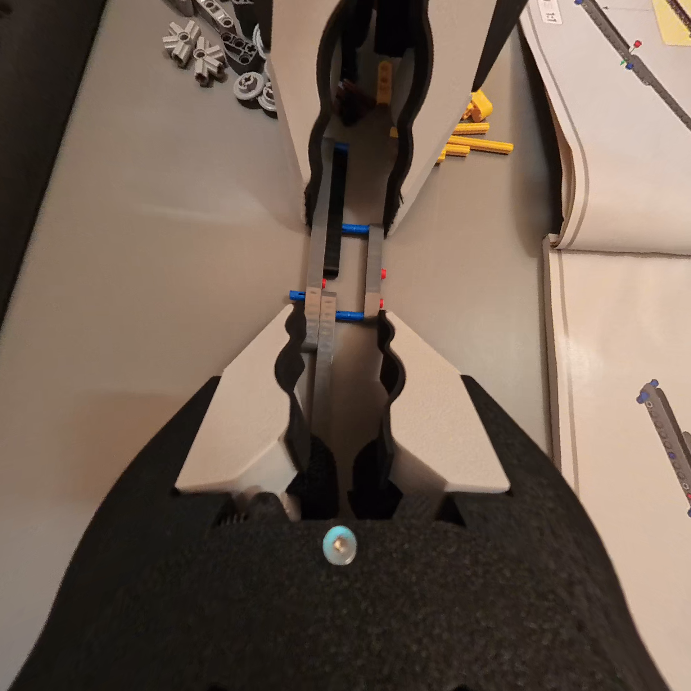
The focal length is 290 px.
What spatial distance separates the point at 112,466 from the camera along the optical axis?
0.138 meters

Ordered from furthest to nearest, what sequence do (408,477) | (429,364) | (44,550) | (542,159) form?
(542,159) > (44,550) > (429,364) > (408,477)

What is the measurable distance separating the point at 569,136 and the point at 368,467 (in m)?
0.195

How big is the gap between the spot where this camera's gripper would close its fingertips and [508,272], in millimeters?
95

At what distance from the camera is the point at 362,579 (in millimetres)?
46

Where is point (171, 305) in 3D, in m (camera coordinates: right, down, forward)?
(-0.090, -0.021, 0.150)

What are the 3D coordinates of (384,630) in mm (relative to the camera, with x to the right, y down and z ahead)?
(6, 40, 41)

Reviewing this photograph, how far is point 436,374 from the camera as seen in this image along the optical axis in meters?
0.094

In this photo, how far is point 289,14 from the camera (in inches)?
3.97

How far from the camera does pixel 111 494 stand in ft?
0.201

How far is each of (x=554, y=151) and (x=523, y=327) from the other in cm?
11.1

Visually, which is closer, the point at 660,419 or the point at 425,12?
the point at 425,12

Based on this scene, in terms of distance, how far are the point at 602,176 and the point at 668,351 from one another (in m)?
0.097

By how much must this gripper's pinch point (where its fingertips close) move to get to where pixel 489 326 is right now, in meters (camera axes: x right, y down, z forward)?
(0.078, 0.005, 0.003)

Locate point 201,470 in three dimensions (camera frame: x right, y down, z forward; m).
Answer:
(-0.033, 0.028, 0.065)

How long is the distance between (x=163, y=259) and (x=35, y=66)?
0.116 metres

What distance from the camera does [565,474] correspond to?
14.2cm

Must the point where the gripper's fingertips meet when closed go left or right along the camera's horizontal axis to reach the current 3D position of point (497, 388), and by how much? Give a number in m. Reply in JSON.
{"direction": "right", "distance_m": 0.080}

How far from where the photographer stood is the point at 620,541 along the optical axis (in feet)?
0.455

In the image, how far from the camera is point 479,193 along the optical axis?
0.167 metres

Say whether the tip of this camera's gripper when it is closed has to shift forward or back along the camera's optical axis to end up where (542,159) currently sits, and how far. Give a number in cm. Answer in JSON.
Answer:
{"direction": "forward", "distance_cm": 1.9}

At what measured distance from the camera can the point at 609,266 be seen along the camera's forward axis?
15.9cm

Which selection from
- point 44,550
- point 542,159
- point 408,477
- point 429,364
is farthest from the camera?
point 542,159

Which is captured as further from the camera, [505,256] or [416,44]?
[505,256]

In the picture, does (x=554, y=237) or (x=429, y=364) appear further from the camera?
(x=554, y=237)

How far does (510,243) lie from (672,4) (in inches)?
8.07

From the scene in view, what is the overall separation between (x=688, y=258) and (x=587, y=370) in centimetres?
8.9
